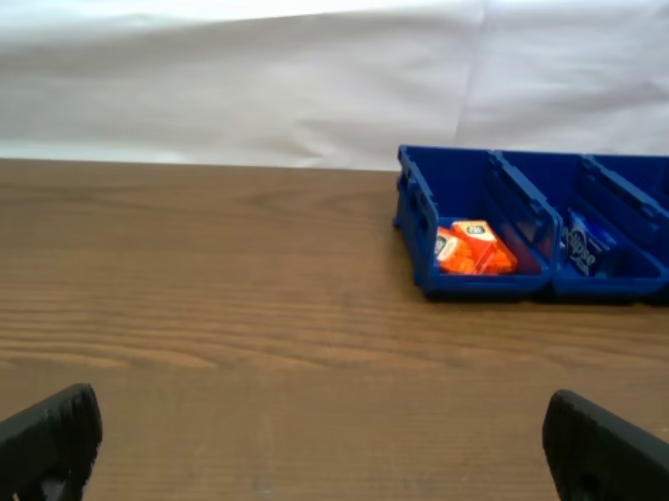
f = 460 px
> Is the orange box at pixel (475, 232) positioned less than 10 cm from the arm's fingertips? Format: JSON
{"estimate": false}
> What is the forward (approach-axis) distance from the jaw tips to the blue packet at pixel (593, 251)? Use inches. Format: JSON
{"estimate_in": 11.8}
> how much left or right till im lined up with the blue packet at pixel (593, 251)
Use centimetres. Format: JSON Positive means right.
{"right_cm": 22.6}
